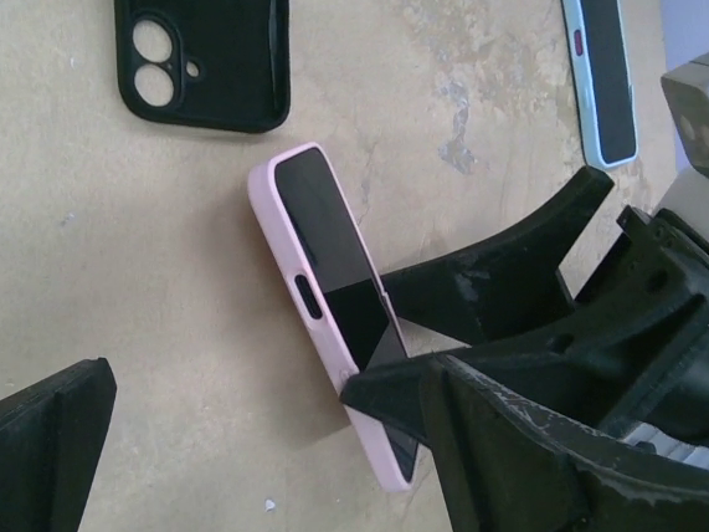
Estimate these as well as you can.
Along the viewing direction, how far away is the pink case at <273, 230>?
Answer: 0.199 meters.
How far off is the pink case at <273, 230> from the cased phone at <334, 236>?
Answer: 0.037 meters.
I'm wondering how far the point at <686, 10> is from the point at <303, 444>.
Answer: 0.586 meters.
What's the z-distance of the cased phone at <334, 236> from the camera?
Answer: 0.229 meters.
